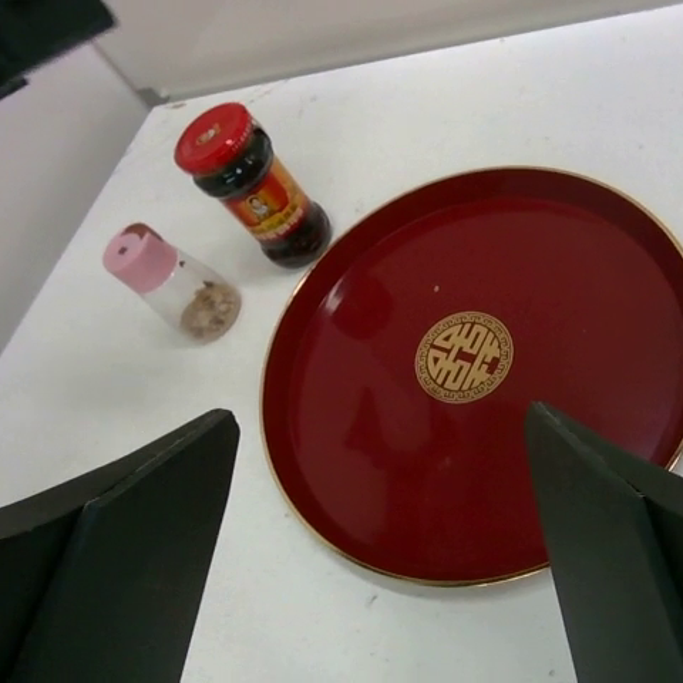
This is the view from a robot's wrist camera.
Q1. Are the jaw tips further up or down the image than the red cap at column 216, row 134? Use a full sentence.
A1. In the image, the jaw tips appear further down.

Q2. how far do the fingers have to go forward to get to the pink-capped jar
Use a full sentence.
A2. The along-axis distance from the fingertips to the pink-capped jar works out to 257 mm.

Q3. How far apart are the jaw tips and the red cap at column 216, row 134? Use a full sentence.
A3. The gap from the gripper tips to the red cap at column 216, row 134 is around 334 mm.

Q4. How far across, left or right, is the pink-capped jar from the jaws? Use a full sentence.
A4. To be in line with the pink-capped jar, the fingertips should slide 167 mm left.

